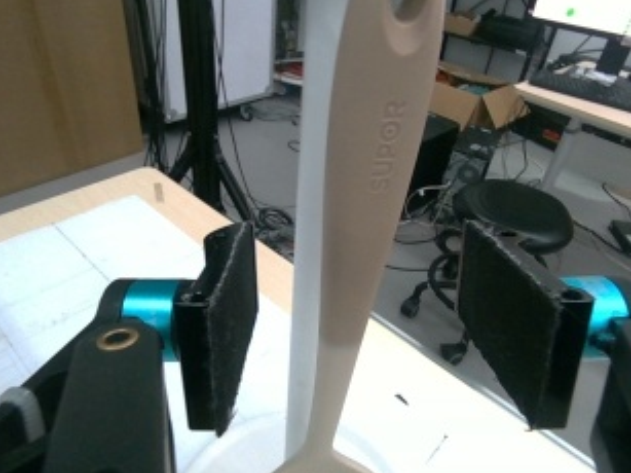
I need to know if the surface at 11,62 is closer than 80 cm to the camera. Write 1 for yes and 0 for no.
0
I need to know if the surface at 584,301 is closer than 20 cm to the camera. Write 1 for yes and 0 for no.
1
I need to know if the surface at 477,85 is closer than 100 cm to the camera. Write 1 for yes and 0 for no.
0
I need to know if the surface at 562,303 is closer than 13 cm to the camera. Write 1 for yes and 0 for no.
1
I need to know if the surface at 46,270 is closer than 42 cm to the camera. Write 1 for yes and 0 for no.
0
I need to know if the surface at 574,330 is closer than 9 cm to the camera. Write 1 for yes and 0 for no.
1
